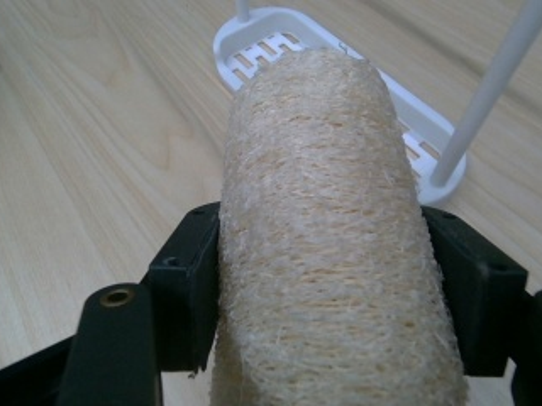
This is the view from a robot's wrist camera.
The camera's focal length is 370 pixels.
the loofah sponge at (x=331, y=229) camera depth:
6.9cm.
sensor-to-point (x=85, y=24) distance:
26.3cm.
point (x=524, y=46) vs point (x=297, y=298) closest:
Point (x=297, y=298).
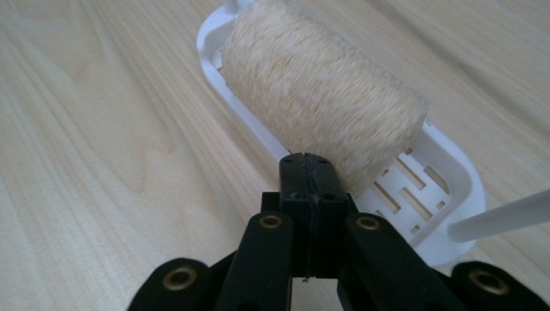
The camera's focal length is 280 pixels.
point (x=378, y=196) camera depth:
13.0cm.
sensor-to-point (x=160, y=36) distance:
16.9cm.
point (x=74, y=109) vs point (x=23, y=276) closest:
Point (x=23, y=276).
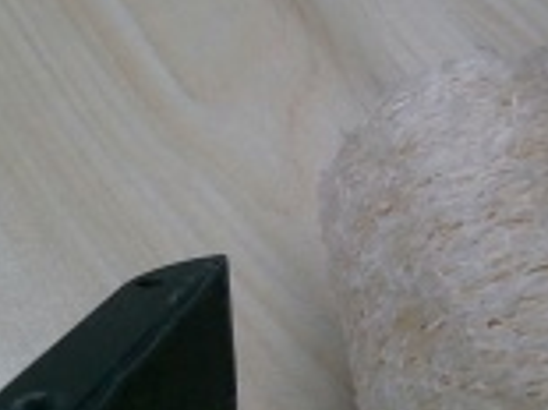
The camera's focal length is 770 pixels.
point (x=521, y=213) camera depth:
7.9cm.
sensor-to-point (x=376, y=334) distance:
8.8cm.
point (x=383, y=8) vs point (x=507, y=220) closest:
Point (x=507, y=220).
